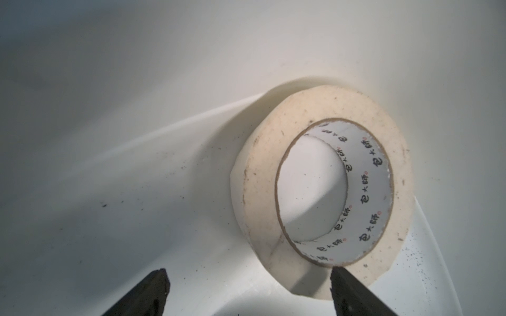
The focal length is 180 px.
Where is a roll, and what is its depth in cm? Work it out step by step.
Position in the image: (331, 113)
Endpoints: (275, 108), (379, 275)
Apparent size = sqrt((379 - 275)^2 + (275 - 108)^2) = 197 px
Physical size ≈ 11.5 cm
Distance = focal length * physical size / apparent size = 180 * 11.5 / 197 = 10.5 cm
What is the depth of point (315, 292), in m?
0.099
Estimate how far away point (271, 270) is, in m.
0.092
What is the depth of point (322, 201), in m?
0.141
